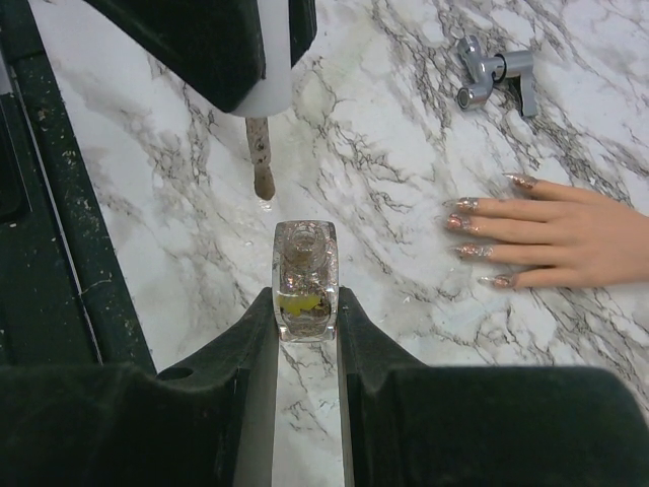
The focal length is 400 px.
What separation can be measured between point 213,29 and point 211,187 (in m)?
0.246

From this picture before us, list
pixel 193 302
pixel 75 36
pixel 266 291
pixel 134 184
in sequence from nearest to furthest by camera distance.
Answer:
pixel 266 291
pixel 193 302
pixel 134 184
pixel 75 36

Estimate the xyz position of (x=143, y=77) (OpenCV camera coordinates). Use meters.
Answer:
(-0.155, -0.141, 0.332)

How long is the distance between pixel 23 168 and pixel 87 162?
4.3 cm

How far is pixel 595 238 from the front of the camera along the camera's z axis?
29.9cm

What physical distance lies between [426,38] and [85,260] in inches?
14.72

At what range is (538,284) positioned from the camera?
30.3 centimetres

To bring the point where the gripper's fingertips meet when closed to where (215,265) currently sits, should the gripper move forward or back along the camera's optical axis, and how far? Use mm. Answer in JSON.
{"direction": "forward", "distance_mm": 131}

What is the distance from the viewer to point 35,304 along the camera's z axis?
0.827ft

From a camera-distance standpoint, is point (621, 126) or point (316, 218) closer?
point (316, 218)

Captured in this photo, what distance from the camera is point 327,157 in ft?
1.080

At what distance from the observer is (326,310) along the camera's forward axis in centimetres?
12.1

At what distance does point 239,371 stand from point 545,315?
0.294m

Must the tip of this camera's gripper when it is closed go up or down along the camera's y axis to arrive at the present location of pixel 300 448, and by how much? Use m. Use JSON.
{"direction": "down", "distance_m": 0.105}

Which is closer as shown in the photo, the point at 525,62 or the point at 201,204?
the point at 201,204

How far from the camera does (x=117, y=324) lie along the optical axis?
0.847 ft

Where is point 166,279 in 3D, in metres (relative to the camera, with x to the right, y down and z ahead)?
(-0.109, 0.023, 0.270)

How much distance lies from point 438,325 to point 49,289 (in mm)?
266

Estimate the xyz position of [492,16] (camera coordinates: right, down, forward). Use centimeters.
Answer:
(18.3, -25.4, 43.7)

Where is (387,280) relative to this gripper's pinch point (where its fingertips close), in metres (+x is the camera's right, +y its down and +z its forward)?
(0.051, 0.006, 0.147)

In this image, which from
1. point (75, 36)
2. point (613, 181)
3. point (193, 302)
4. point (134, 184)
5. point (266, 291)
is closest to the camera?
point (266, 291)

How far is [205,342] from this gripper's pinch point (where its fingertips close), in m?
0.139

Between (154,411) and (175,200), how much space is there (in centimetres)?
27.3

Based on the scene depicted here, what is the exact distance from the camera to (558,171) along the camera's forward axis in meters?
0.364

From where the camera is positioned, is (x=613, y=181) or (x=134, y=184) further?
(x=613, y=181)

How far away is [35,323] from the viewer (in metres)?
0.248

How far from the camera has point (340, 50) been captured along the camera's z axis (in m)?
0.380
